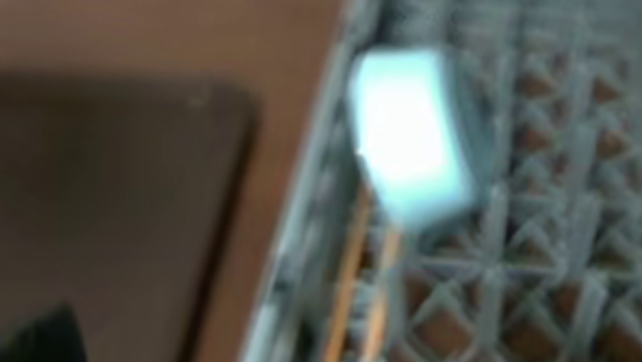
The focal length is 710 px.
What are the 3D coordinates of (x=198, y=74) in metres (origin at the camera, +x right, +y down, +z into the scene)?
(-0.099, -0.089, 0.606)

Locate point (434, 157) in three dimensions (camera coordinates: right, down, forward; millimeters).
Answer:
(62, -13, 378)

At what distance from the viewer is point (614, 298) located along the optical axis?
41.8 centimetres

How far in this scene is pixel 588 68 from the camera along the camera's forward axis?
52.9cm

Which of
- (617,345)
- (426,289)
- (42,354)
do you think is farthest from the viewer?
(426,289)

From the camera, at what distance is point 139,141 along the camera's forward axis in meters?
0.564

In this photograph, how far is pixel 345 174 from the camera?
467mm

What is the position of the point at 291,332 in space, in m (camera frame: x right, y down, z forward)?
(-0.013, 0.077, 0.380)

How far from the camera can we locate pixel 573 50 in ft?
1.775

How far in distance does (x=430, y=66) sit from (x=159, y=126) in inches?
10.11

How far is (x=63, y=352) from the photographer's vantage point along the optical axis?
0.102m

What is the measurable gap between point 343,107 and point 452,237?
0.360ft

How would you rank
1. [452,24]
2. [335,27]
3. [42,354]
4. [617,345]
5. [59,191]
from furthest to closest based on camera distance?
[335,27]
[452,24]
[59,191]
[617,345]
[42,354]

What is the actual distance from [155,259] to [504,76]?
283mm

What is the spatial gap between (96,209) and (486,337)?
0.937 feet

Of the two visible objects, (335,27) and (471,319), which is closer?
(471,319)

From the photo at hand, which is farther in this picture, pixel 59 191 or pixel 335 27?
pixel 335 27

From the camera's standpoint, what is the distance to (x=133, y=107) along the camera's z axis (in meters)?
0.589

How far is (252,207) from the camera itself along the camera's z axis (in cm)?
51.4

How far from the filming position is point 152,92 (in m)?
0.593

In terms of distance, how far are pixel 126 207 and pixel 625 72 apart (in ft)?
1.270

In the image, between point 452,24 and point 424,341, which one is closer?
point 424,341

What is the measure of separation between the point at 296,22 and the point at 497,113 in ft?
0.703
